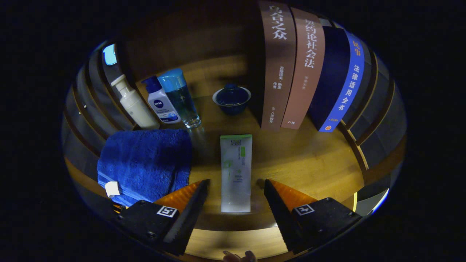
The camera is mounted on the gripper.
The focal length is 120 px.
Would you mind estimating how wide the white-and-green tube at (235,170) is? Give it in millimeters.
44
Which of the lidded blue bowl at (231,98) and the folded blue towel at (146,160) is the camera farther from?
lidded blue bowl
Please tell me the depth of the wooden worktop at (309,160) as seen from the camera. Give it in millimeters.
165
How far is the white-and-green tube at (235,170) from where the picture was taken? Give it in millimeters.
170
